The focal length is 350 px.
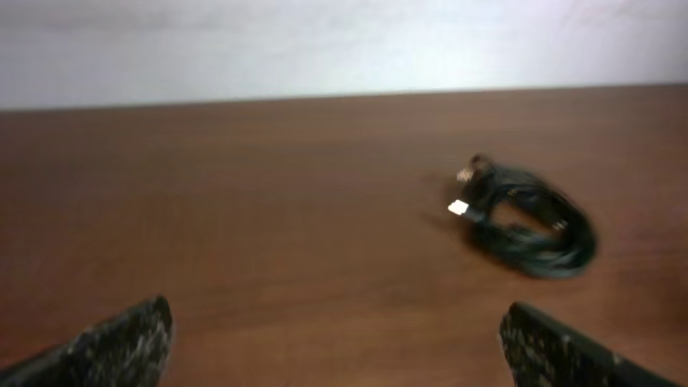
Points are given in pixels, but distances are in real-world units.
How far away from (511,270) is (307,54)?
0.440 metres

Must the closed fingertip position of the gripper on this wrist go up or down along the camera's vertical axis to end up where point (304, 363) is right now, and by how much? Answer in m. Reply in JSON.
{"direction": "down", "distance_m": 0.089}

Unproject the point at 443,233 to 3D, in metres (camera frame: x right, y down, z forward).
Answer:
(0.100, 0.040, 0.358)

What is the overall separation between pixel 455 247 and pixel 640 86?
0.641 metres

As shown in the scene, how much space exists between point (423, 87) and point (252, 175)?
36.5 cm

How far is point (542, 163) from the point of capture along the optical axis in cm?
46.2

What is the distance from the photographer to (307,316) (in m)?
0.283

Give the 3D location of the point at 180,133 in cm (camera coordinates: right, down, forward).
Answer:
(-24.2, -9.0, 50.9)

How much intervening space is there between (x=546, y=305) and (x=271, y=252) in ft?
0.815

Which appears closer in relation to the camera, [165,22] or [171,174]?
[171,174]

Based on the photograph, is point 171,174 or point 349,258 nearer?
point 349,258

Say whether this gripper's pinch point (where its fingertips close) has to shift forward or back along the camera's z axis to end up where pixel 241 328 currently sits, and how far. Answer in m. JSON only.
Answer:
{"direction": "forward", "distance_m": 0.179}

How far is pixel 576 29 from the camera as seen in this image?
59.9 centimetres

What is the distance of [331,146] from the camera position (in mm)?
486

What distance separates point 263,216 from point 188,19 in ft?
1.131

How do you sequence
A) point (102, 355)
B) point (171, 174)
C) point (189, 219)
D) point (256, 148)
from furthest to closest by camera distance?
1. point (256, 148)
2. point (171, 174)
3. point (189, 219)
4. point (102, 355)

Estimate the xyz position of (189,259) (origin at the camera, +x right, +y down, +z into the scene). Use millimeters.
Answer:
(-146, 61, 326)

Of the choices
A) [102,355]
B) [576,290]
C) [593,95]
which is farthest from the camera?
[593,95]

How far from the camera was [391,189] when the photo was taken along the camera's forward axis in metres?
0.414

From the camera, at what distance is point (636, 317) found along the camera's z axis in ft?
0.938

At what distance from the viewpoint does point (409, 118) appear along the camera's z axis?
0.556 meters

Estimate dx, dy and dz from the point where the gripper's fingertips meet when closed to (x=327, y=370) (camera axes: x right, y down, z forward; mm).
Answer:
(-12, 92, 155)

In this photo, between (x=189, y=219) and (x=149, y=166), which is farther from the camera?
(x=149, y=166)

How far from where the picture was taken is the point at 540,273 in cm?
31.2

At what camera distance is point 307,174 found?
1.426 feet

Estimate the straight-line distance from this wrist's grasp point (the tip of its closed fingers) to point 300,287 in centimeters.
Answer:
21.8

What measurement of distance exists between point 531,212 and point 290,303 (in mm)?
274
